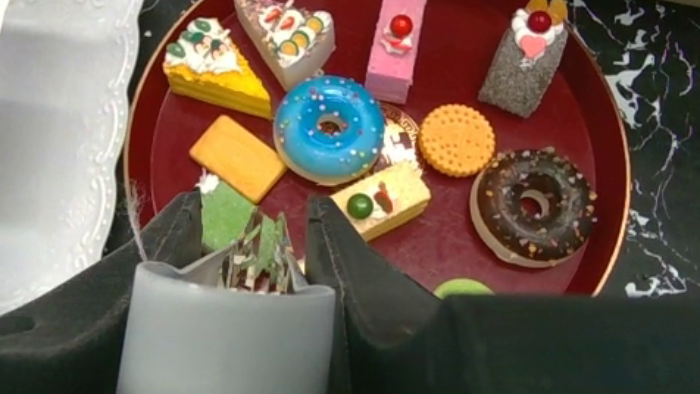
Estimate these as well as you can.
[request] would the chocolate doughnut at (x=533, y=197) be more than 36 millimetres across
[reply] yes
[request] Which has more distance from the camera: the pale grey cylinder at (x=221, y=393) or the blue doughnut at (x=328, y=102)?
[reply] the blue doughnut
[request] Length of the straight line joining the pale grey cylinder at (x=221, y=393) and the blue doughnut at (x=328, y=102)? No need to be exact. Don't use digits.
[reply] three hundred twenty-four millimetres
